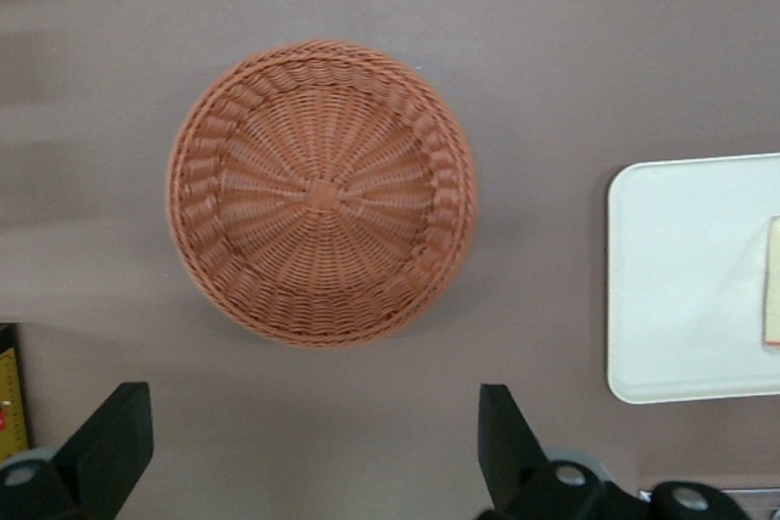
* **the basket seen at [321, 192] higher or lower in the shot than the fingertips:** higher
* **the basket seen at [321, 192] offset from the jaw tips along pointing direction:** 16 inches
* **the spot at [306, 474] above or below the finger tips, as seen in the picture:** below
